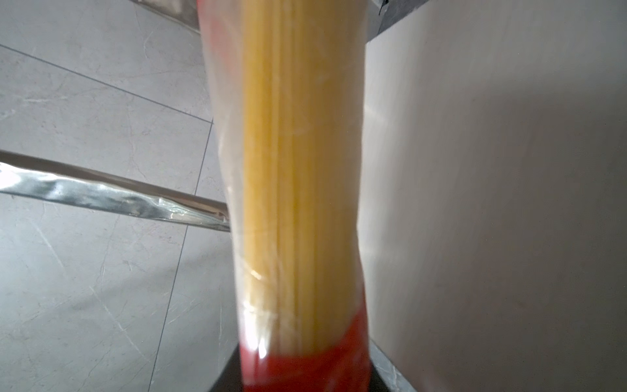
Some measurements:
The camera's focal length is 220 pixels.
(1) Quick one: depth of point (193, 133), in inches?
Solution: Somewhere near 13 inches.
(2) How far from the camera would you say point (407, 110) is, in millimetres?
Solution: Estimated at 136 millimetres.
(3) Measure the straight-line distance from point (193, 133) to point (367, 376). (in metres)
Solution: About 0.35 metres.
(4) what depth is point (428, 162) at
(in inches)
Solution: Close to 5 inches.
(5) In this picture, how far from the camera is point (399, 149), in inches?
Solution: 5 inches, roughly.
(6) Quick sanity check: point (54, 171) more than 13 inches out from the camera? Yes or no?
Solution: No.
